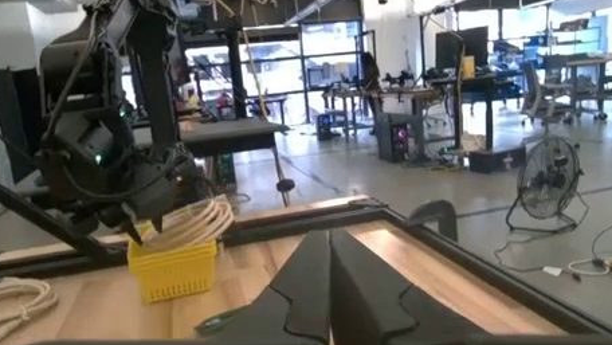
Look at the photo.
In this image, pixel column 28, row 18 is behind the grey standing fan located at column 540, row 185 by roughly 1.65 m.
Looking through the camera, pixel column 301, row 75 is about 5.47 m away.
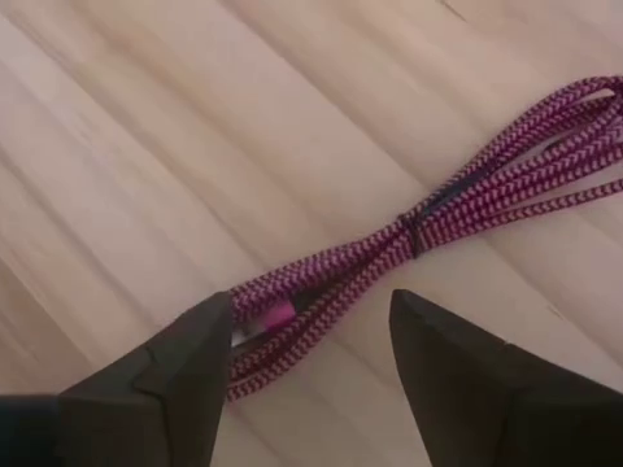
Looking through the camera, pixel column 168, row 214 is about 0.14 m away.
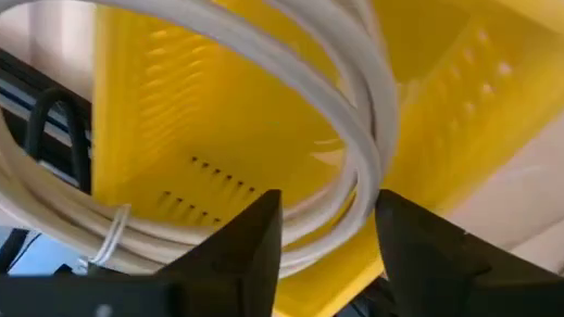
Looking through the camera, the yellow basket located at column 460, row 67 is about 0.13 m away.
